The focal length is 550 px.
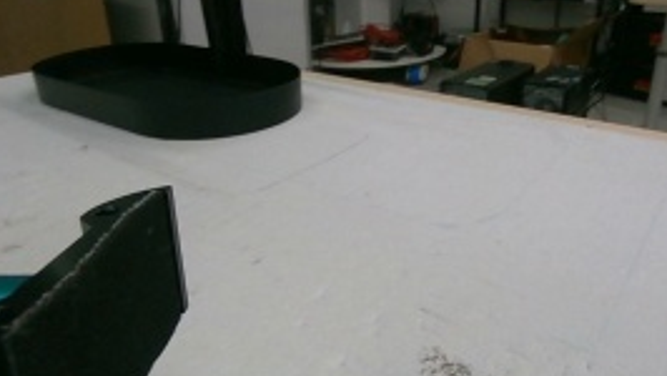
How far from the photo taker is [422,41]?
10.486 feet

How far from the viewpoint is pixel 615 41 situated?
8.202ft

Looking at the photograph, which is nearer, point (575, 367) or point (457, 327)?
point (575, 367)

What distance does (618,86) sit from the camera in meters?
2.571

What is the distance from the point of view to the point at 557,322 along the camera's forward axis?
8.20 inches

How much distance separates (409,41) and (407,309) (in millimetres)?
3121

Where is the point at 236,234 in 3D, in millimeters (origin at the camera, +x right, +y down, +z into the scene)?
(-49, 24, 287)

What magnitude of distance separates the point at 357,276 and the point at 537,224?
10.4cm

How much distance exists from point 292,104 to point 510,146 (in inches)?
7.16

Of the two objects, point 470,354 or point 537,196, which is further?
point 537,196

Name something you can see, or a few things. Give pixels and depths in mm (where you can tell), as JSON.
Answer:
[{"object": "mat", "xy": [450, 214], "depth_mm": 294}, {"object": "tray", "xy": [164, 91]}]

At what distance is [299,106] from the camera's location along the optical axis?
1.563 ft

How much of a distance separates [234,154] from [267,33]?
7.450 ft

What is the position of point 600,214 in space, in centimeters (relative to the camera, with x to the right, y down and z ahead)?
(14.5, 1.4, 28.4)

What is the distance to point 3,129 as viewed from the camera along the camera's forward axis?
0.469 metres

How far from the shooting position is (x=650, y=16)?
236.8cm

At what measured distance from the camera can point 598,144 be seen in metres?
0.377

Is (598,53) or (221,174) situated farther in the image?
(598,53)
